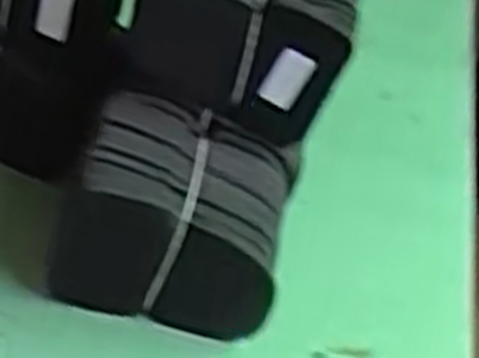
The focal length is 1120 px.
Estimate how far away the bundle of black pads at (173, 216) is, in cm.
76.7
